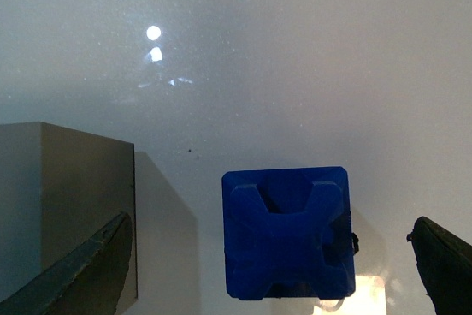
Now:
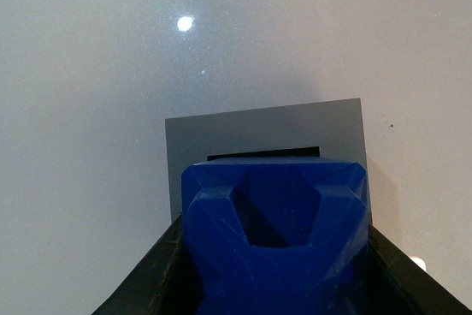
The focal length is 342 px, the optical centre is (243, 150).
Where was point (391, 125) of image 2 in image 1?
[186, 148]
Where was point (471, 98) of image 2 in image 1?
[274, 121]
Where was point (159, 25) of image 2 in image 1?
out of view
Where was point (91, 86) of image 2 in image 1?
out of view
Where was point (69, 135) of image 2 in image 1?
out of view
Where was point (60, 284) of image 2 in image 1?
out of view
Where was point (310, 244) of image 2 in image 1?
on the gripper
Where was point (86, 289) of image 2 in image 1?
out of view
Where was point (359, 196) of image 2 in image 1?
on the gripper
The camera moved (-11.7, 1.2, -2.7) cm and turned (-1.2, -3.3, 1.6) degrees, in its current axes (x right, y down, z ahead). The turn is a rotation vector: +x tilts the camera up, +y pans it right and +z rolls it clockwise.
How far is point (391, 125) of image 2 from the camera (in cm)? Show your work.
In image 1: (186, 148)
Lens distortion: small
Without the rotation = (186, 148) rotated by (1.2, 3.3, -1.6) degrees = (206, 142)
Parallax in x = 206 - 391 = -185 px
Pixels from centre = 206 - 243 = -37 px
Depth = (focal length × move right - pixels from centre × move ahead) / parallax = (342 × (-11.7) - (-37) × (-2.7)) / (-185) = (-4001.4 - 99.9) / (-185) = -4101.3 / (-185) = 22.2 cm
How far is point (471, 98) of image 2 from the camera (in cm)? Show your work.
In image 1: (274, 121)
Lens distortion: small
Without the rotation = (274, 121) rotated by (1.2, 3.3, -1.6) degrees = (293, 112)
Parallax in x = 293 - 471 = -178 px
Pixels from centre = 293 - 243 = 50 px
Depth = (focal length × move right - pixels from centre × move ahead) / parallax = (342 × (-11.7) - 50 × (-2.7)) / (-178) = (-4001.4 - (-135)) / (-178) = -3866.4 / (-178) = 21.7 cm
